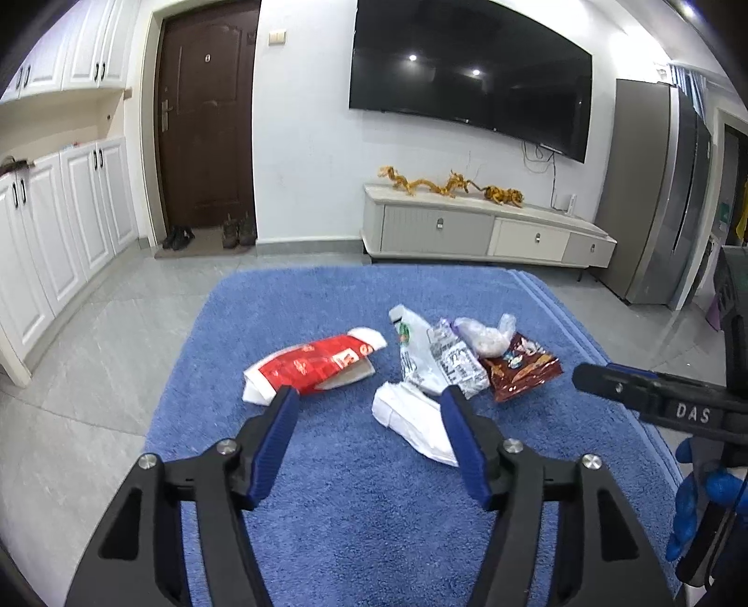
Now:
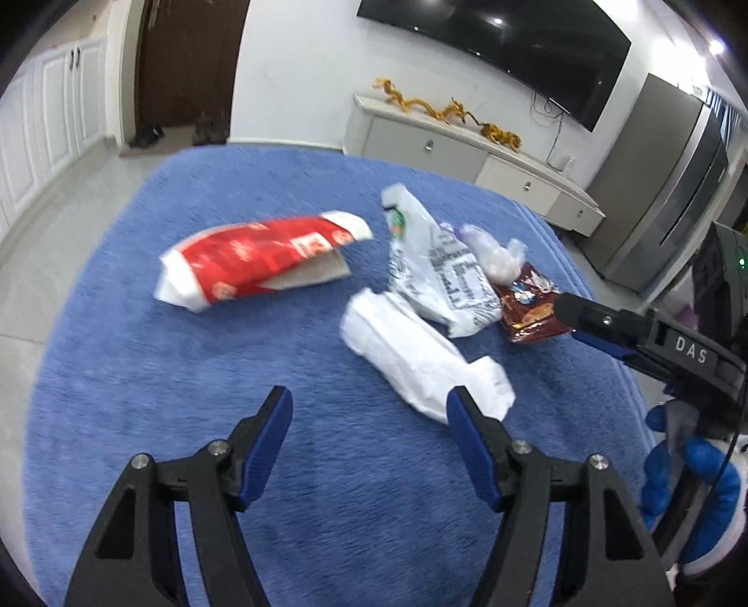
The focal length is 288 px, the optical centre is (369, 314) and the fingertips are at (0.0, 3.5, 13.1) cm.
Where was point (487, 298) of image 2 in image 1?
[476, 373]
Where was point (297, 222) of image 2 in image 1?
[333, 341]
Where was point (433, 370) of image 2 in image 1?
[436, 430]
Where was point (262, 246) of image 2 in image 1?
[313, 362]
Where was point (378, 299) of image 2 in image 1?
[395, 387]
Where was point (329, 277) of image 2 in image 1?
[361, 376]
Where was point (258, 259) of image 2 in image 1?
[312, 371]
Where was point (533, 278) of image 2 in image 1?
[523, 344]
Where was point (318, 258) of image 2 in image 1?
[351, 366]
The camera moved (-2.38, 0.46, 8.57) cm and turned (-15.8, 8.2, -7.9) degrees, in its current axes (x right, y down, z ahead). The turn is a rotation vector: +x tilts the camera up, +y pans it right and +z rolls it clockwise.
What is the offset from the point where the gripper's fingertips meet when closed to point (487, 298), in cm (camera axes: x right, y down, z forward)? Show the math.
In image 1: (476, 373)
Lens distortion: small
Without the rotation = (476, 373) rotated by (15.8, -8.2, 7.9) degrees = (426, 303)
Parallax in x = 426 − 487 = -61 px
Pixels from centre = 426 − 369 = 57 px
Depth = (focal length × move right − pixels from centre × move ahead) / parallax = (288 × (-2.38) − 57 × 8.57) / (-61) = (-685.44 − 488.49) / (-61) = -1173.93 / (-61) = 19.2 cm
Right of the camera ≈ 8.3 cm
Down from the camera ≈ -1.2 cm
From the fingertips = (right, down, depth) − fingertips = (8.3, -1.2, 19.2) − (0.0, 3.5, 13.1) = (8.3, -4.7, 6.1) cm
If I closed now, would that point be between the fingertips? no
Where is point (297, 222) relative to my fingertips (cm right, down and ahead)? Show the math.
In image 1: (333, 341)
Lens distortion: too large to triangulate
Depth by eye ≈ 17.6 cm
Right of the camera ≈ -4.7 cm
Down from the camera ≈ -6.0 cm
From the fingertips = (right, down, depth) − fingertips = (-4.7, -6.0, 17.6) − (0.0, 3.5, 13.1) = (-4.7, -9.5, 4.5) cm
If I closed now, would that point be between the fingertips? no
